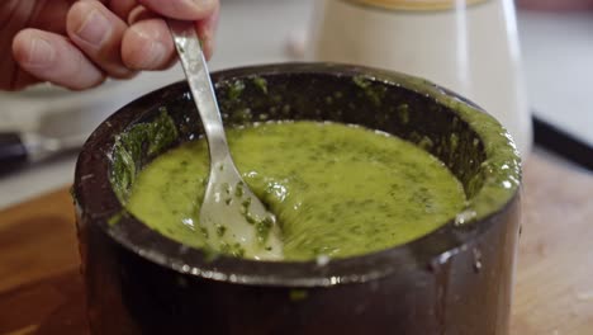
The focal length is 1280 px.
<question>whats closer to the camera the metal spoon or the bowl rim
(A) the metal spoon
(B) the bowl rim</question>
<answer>B</answer>
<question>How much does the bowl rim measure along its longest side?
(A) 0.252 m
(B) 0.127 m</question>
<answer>B</answer>
